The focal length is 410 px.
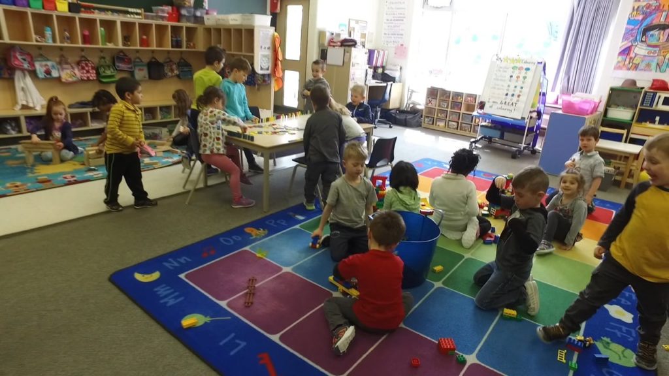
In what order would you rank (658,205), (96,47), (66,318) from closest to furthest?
(658,205) → (66,318) → (96,47)

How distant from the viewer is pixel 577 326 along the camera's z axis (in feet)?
7.48

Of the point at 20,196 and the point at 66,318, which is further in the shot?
the point at 20,196

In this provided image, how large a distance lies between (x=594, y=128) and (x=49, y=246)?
470 centimetres

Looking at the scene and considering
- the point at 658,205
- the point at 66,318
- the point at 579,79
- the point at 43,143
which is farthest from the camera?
the point at 579,79

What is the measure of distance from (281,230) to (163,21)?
15.5 feet

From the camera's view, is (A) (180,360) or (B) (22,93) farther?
(B) (22,93)

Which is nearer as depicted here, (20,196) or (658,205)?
(658,205)

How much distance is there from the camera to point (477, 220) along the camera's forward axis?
364cm

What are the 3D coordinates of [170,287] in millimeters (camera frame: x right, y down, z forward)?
(-1044, 636, 2633)

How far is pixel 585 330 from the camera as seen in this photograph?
252 cm

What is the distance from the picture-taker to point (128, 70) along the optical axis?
646 centimetres

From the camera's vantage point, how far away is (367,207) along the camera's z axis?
123 inches

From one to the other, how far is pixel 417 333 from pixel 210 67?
3.67m

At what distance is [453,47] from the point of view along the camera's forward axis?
8672mm

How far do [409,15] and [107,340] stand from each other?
849cm

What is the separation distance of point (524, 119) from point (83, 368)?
6.70 meters

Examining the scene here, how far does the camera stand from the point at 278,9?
8328 millimetres

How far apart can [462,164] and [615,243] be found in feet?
4.46

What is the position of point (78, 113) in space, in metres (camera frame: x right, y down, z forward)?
(-3.74, -1.10, 6.04)

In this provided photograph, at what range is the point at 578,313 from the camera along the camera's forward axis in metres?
2.24

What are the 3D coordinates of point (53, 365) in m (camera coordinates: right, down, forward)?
(-1.37, 0.87, 2.02)

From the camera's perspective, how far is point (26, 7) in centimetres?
513
